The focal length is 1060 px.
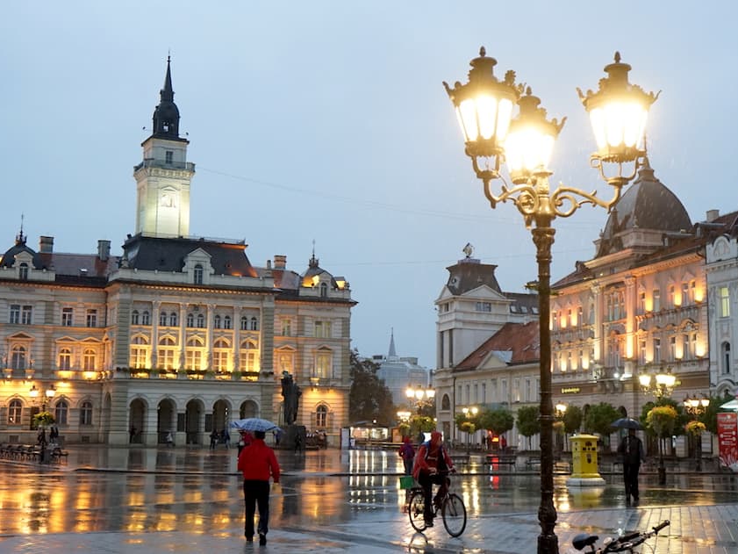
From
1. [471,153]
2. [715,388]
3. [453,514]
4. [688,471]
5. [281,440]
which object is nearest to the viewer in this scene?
[471,153]

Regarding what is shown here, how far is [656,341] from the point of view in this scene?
211 feet

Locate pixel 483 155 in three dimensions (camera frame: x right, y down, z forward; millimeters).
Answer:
(1325, -1406, 12292)

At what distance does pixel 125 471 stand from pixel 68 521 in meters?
22.4

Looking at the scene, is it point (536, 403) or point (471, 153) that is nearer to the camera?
point (471, 153)

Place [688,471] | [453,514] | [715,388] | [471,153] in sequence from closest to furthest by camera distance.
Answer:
[471,153], [453,514], [688,471], [715,388]

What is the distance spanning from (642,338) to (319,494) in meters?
41.4

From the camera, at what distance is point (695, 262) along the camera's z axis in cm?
6094

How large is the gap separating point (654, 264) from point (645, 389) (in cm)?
765

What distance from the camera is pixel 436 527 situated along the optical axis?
19.2 metres

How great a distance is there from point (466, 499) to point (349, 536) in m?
9.93

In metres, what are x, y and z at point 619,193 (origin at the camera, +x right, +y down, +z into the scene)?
(3.05, -1.01, 12.84)

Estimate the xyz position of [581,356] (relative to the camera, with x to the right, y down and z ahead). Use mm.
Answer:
(14704, 5526, 73198)

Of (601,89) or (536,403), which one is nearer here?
(601,89)

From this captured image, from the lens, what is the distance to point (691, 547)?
16091mm

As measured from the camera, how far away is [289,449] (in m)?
67.3

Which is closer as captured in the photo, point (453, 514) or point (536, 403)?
point (453, 514)

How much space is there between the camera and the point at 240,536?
17351 millimetres

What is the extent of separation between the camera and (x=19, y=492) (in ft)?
91.8

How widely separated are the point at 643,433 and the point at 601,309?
29.7ft

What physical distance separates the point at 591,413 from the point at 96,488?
3860 cm

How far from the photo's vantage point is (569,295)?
75.4 meters

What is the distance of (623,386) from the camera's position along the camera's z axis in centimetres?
6642
